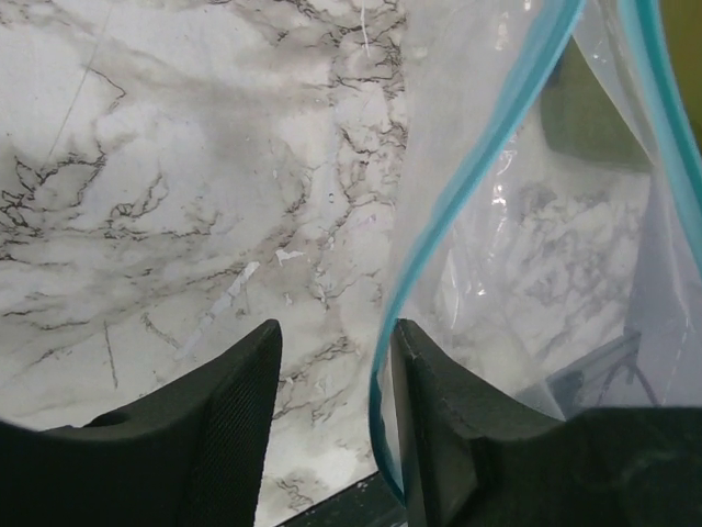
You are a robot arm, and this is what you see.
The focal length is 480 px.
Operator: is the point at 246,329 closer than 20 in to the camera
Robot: yes
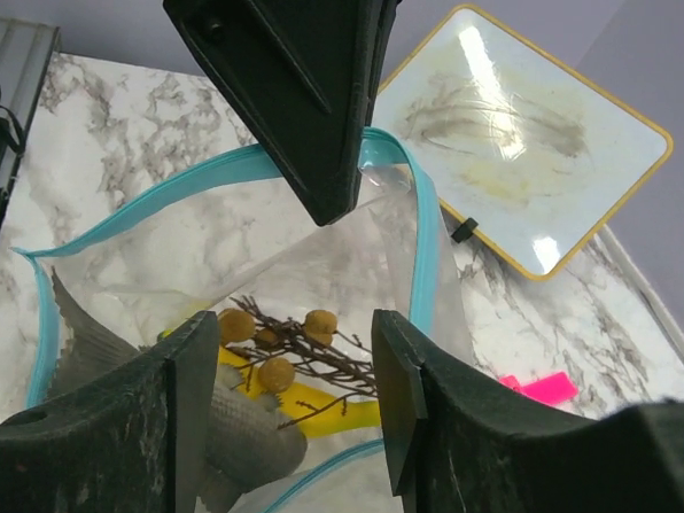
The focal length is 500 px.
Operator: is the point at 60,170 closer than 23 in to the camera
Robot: yes
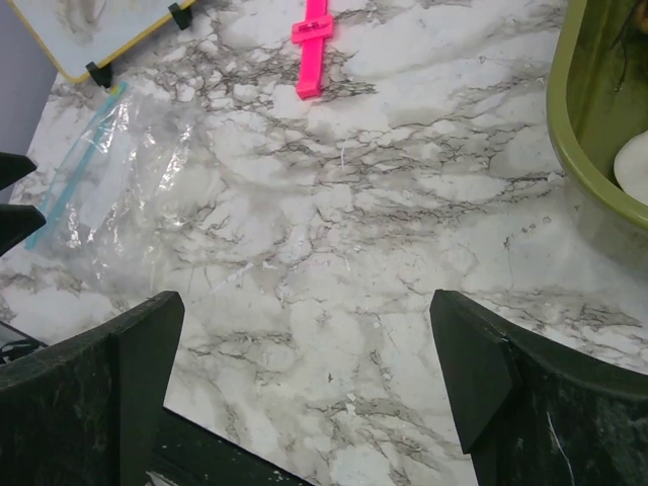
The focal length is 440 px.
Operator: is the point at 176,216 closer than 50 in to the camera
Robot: yes
